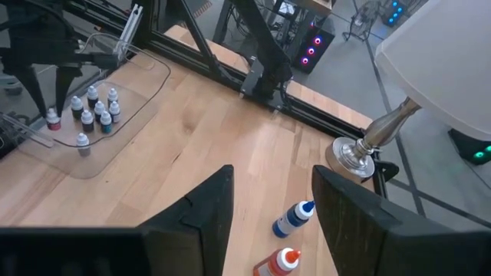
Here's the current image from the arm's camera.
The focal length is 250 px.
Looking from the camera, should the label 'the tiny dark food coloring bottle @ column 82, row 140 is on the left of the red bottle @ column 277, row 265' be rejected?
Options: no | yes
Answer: no
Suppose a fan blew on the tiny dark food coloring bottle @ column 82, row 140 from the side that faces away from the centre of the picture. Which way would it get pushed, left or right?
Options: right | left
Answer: right
